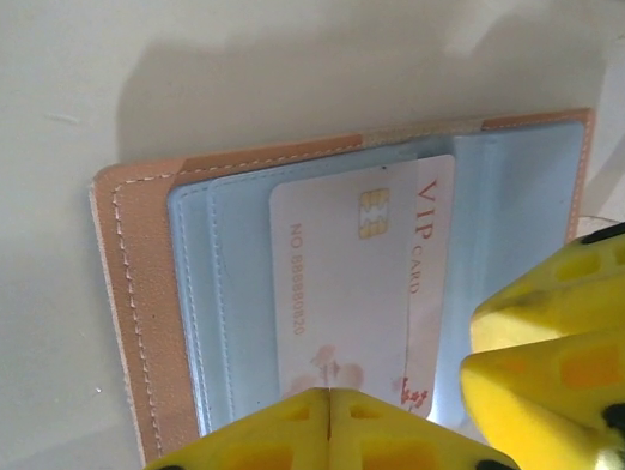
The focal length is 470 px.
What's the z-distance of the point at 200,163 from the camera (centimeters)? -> 9.0 centimeters
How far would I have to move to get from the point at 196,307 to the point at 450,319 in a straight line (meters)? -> 0.078 meters
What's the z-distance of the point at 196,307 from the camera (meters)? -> 0.093 meters
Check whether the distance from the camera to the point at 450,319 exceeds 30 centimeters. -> no
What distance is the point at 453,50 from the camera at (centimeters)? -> 11.9 centimeters
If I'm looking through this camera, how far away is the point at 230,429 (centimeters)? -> 7.4 centimeters
